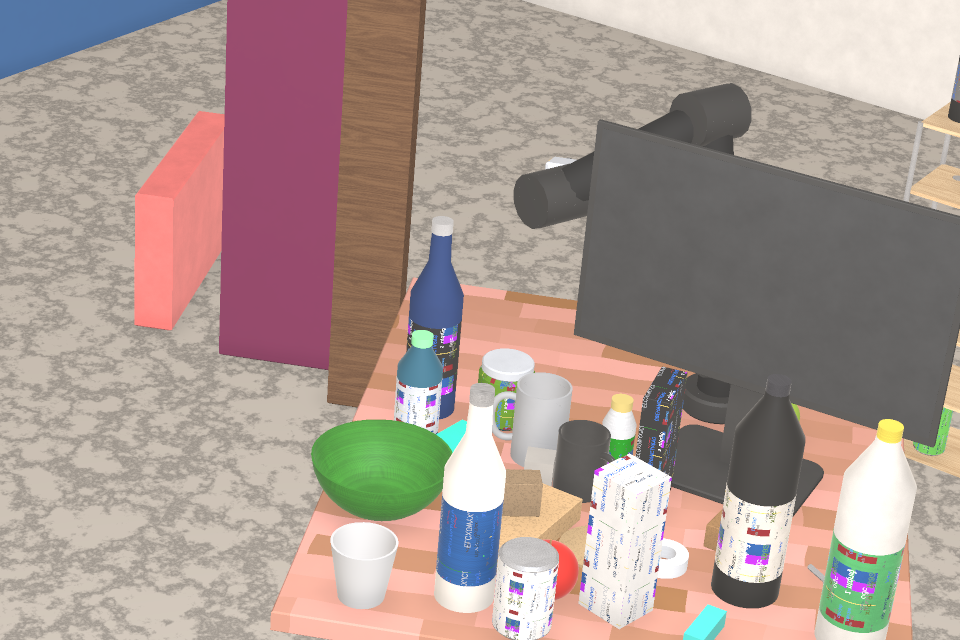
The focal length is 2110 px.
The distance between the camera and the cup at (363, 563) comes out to 2.57 m.
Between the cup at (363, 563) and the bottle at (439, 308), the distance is 0.50 m.
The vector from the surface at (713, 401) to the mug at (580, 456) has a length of 0.32 m.
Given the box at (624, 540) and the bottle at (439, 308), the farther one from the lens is the bottle.
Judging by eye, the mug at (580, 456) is 2.84 m from the camera.
